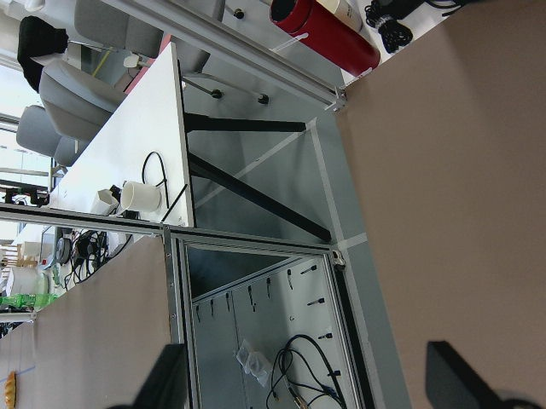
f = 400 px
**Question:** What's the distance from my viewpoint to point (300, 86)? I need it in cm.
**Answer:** 59.8

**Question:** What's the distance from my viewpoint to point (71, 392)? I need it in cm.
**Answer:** 131.9

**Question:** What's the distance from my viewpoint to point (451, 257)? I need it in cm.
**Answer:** 50.9

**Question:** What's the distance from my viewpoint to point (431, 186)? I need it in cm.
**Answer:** 54.9

